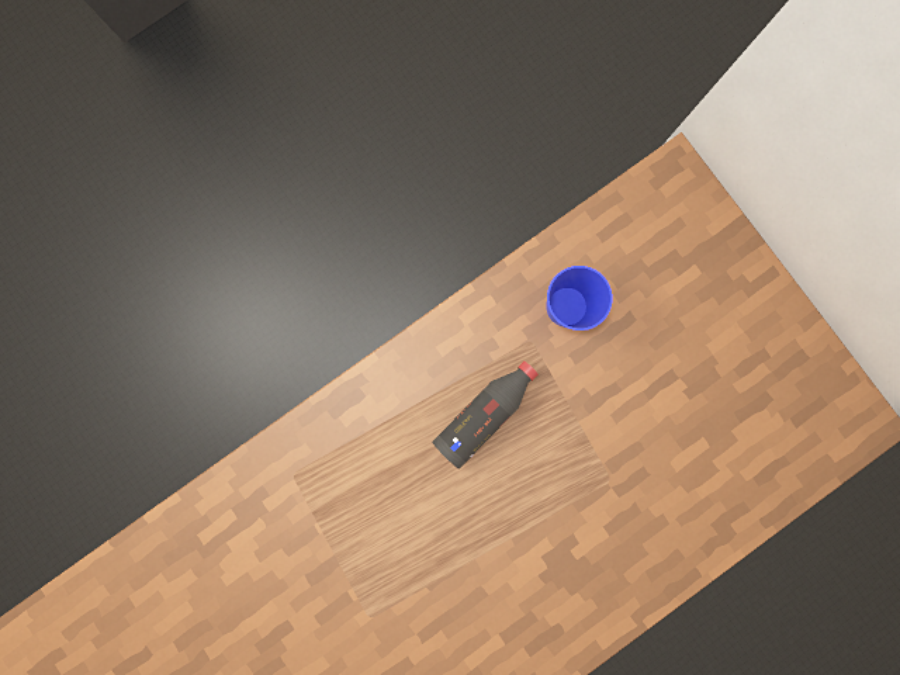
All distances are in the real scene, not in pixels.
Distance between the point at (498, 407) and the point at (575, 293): 9 inches
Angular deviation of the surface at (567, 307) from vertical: 90°
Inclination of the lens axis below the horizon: 86°
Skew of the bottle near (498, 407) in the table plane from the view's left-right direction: 45°
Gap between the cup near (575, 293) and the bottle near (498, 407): 3 inches
